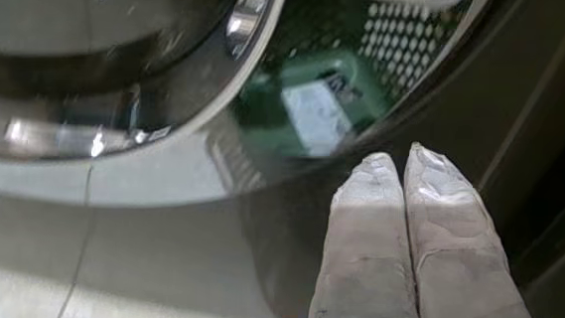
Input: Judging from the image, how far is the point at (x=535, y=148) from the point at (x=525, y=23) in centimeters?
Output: 11.7 centimeters
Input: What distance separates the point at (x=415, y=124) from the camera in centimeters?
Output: 30.0 centimeters
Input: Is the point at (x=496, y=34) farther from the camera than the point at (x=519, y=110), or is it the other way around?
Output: the point at (x=519, y=110)
